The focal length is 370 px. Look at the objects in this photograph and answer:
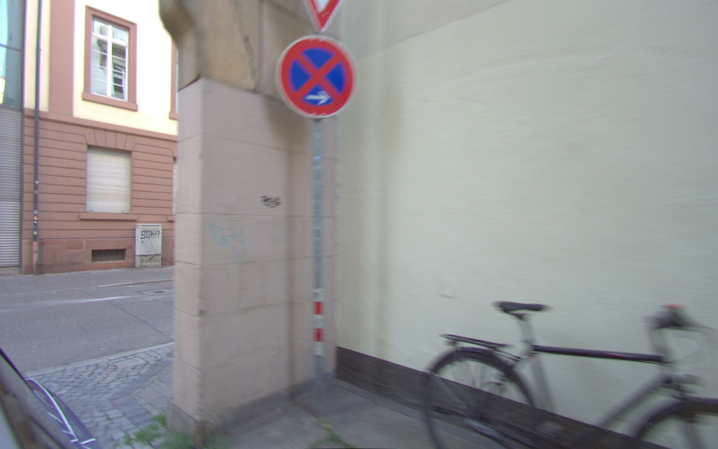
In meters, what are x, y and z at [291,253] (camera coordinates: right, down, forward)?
(-0.51, 0.24, 3.07)

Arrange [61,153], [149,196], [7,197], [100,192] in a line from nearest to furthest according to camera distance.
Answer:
[7,197] → [61,153] → [100,192] → [149,196]

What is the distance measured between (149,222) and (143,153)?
2.39 meters

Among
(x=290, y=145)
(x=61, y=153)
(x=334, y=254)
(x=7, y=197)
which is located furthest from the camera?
(x=61, y=153)

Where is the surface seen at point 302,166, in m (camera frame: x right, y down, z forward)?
(-0.43, -0.47, 3.17)

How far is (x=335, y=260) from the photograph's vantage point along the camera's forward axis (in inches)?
136

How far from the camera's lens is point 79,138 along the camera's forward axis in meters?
11.9

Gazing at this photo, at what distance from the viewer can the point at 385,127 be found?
315 centimetres

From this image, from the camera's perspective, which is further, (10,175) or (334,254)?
(10,175)

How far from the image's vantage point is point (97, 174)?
492 inches

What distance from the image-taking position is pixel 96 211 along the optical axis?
1250 cm

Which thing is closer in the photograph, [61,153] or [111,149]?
[61,153]

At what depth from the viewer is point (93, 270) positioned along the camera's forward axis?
12206mm

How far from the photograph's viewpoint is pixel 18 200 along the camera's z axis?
36.3 feet

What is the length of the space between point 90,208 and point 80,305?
579cm

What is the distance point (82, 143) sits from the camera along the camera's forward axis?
1202 centimetres

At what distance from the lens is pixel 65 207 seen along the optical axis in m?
11.7

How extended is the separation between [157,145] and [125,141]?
1.04 m

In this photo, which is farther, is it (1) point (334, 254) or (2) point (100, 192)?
(2) point (100, 192)

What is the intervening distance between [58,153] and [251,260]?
7774 millimetres

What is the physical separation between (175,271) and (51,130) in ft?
18.4

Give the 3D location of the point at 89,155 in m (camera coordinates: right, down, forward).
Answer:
(-8.73, -2.18, 12.37)

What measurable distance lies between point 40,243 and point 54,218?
0.80 meters
